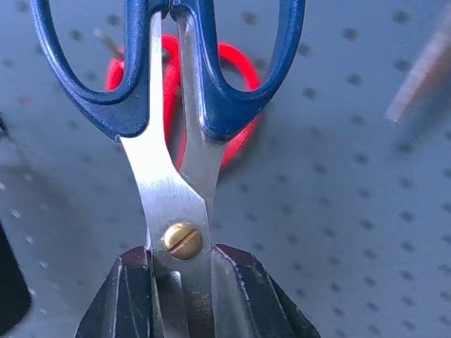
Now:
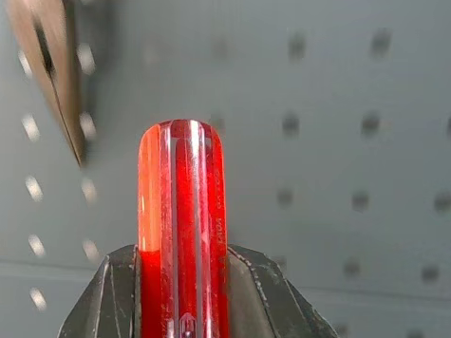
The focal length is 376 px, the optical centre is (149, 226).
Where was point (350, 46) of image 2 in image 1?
out of view
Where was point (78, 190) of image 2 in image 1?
out of view
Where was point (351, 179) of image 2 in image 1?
out of view
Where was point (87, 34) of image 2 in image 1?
out of view
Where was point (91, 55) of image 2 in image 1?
out of view
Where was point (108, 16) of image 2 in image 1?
out of view
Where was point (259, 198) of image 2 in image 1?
out of view
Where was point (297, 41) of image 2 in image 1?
out of view
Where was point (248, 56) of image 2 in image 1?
out of view
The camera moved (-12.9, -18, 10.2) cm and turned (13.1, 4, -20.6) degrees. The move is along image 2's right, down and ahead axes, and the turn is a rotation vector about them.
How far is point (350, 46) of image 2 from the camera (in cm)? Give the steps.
In image 1: out of view, so can't triangulate
Estimated depth ≈ 11.5 cm
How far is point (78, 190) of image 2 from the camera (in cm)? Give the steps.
In image 1: out of view, so can't triangulate
Estimated depth ≈ 14.2 cm
